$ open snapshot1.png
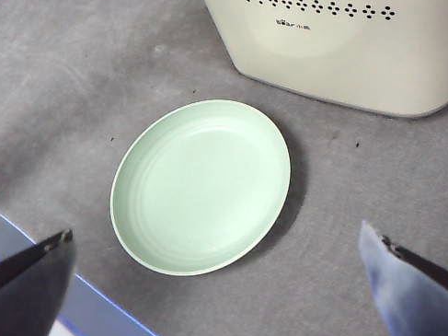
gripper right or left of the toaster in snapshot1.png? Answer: left
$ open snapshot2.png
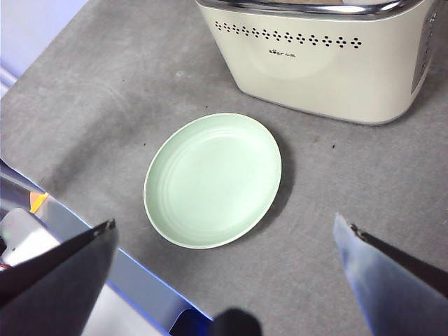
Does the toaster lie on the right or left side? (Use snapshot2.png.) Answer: right
